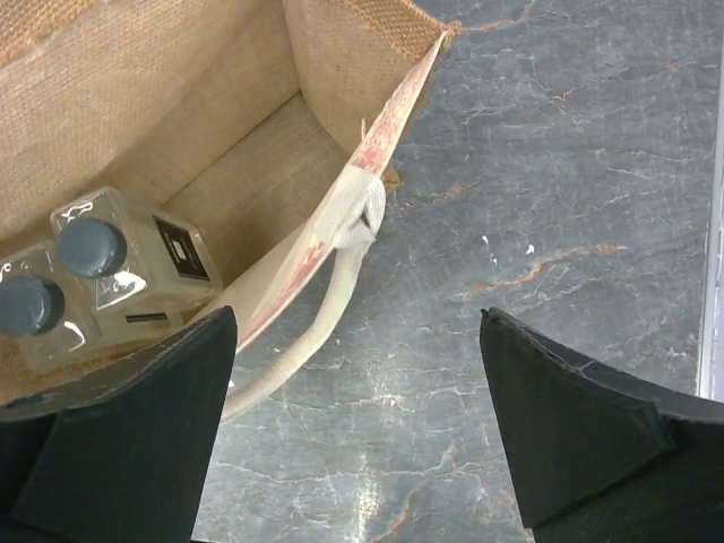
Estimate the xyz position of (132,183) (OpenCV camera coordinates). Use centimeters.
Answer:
(-19.3, -7.5, 37.1)

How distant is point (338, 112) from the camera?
1.068 ft

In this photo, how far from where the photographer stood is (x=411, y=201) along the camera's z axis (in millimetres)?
444

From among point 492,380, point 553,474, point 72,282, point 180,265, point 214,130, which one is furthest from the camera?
point 214,130

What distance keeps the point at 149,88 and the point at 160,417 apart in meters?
0.24

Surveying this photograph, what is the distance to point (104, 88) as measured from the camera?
251 millimetres

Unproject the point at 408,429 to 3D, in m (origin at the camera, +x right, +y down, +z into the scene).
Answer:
(0.046, 0.152, 0.429)

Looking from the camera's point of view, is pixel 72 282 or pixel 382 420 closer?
pixel 72 282

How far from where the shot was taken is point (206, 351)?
0.397ft

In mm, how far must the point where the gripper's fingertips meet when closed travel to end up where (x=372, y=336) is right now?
288

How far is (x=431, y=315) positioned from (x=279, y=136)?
0.764ft

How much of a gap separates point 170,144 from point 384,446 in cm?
33.4

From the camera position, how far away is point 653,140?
0.46 metres

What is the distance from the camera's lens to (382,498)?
1.392 ft

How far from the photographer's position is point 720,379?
444 millimetres

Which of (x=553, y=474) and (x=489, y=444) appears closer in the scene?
(x=553, y=474)

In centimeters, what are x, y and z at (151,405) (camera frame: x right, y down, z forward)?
(-4.3, 2.7, 9.0)

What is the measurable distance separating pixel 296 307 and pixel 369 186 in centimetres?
25.9

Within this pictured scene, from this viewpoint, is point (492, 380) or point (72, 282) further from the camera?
point (72, 282)

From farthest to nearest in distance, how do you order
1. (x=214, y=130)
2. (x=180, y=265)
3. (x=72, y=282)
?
(x=214, y=130)
(x=180, y=265)
(x=72, y=282)

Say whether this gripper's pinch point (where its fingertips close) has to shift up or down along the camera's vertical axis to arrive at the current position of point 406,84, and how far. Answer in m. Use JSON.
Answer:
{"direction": "up", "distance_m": 0.105}

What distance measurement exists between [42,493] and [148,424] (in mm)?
27

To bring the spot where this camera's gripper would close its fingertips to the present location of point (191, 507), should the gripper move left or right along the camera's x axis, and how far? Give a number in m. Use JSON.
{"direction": "left", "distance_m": 0.042}

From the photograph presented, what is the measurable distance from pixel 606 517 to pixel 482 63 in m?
0.47

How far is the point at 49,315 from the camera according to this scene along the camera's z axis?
25.0cm

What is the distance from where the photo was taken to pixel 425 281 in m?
0.44

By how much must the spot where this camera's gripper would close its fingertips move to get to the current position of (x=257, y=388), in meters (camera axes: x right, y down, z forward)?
(-0.069, 0.062, 0.150)
